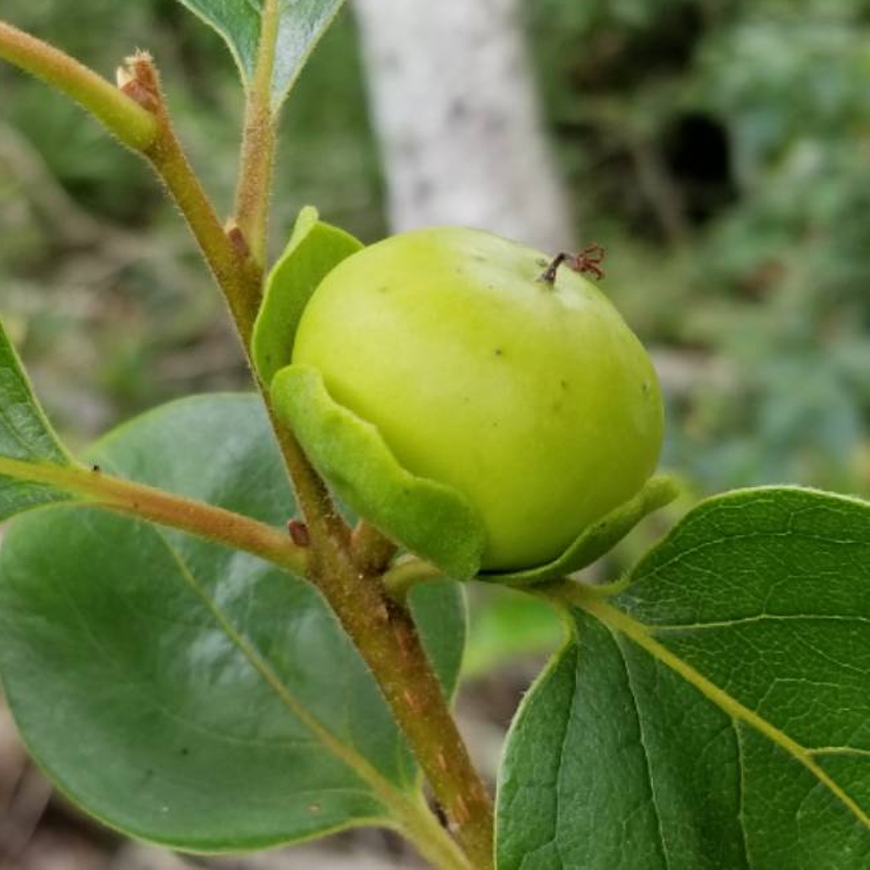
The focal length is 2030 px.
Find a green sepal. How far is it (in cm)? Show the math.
Position in the image: (378, 476)
Endpoints: (274, 378), (478, 568)
Size in the image = √((478 − 274)² + (568 − 378)²) = 279 px
Real size ≈ 1.6 cm
Distance from the camera = focal length × real size / size in the image = 2030 × 1.6 / 279 = 11.6 cm
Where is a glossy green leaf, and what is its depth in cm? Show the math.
Position in the image: (197, 657)
Endpoints: (78, 510), (337, 828)
Size in the image = √((337 − 78)² + (828 − 510)²) = 410 px
Real size ≈ 3.1 cm
Distance from the camera = focal length × real size / size in the image = 2030 × 3.1 / 410 = 15.3 cm
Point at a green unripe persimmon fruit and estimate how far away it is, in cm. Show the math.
Position in the image: (491, 382)
Endpoints: (338, 265), (634, 493)
Size in the image = √((634 − 338)² + (493 − 265)²) = 374 px
Real size ≈ 2.1 cm
Distance from the camera = focal length × real size / size in the image = 2030 × 2.1 / 374 = 11.4 cm
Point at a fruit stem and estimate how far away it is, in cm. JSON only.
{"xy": [408, 576], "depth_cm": 12.5}
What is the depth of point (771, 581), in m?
0.121
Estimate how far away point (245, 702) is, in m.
0.156
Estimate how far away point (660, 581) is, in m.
0.125
